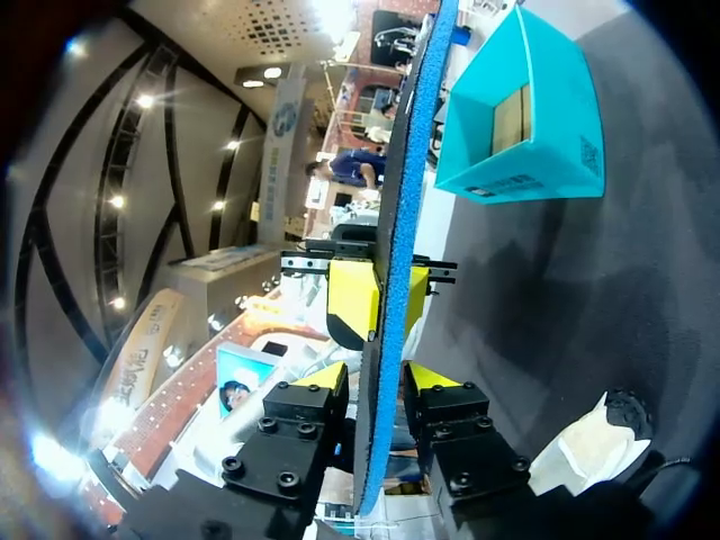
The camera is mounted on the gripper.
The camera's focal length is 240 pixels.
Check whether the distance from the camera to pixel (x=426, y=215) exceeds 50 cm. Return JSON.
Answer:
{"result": true}
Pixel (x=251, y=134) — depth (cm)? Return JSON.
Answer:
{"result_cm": 528}
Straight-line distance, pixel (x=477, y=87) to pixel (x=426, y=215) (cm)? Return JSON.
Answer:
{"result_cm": 78}
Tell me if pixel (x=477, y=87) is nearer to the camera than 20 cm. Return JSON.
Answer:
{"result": false}
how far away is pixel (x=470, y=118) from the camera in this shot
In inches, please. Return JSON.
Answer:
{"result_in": 19}
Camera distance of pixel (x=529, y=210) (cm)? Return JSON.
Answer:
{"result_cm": 35}
